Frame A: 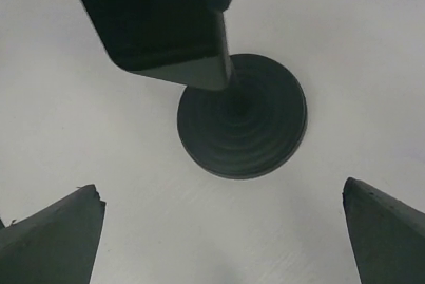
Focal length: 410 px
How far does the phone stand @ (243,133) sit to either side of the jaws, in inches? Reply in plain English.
The side offset from the fingertips to the phone stand @ (243,133) works out to 0.6in to the right.
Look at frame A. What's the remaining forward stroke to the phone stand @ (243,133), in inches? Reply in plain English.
Looking down the gripper's axis, the fingertips are behind the phone stand @ (243,133) by 5.6in.
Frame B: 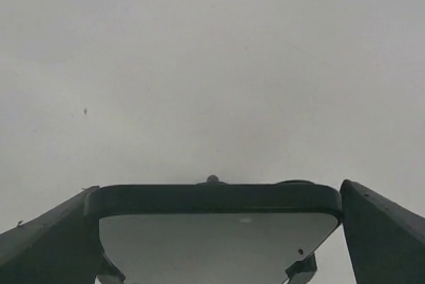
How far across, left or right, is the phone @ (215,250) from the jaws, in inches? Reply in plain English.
Lining my fingers up with the phone @ (215,250) takes a sideways move of 0.1in to the left.
